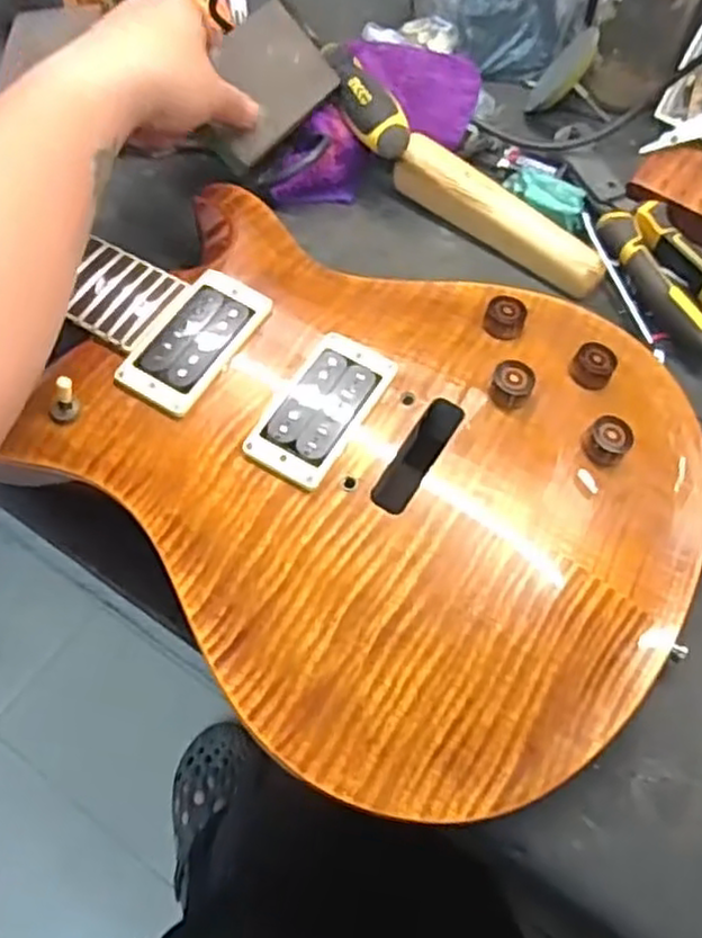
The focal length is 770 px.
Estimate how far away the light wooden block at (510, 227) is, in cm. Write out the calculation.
Edge pixels: (401, 157), (600, 283)
Physical size ≈ 16.6 cm
Apparent size = √((600 − 401)² + (283 − 157)²) = 236 px
Distance = focal length × physical size ÷ apparent size = 770 × 16.6 ÷ 236 = 54.2 cm
